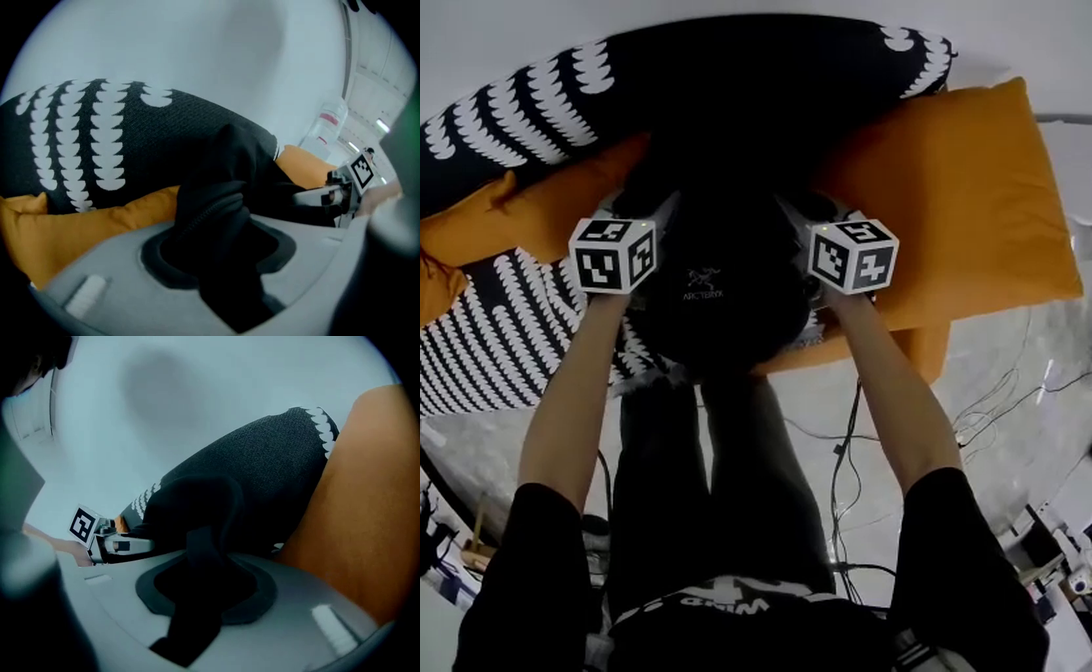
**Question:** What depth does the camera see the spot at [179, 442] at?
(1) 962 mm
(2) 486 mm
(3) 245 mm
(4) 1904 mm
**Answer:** (3)

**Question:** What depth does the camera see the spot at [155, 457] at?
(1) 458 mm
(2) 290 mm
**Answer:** (2)

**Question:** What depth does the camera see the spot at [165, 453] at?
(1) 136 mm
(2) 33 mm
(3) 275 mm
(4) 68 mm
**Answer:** (3)

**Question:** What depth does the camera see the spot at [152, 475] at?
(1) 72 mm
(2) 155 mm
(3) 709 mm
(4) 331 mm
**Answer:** (4)

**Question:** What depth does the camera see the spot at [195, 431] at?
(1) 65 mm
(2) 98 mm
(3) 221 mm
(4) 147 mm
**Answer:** (3)

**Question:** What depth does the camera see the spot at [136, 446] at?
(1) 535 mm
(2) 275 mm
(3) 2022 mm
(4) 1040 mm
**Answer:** (2)

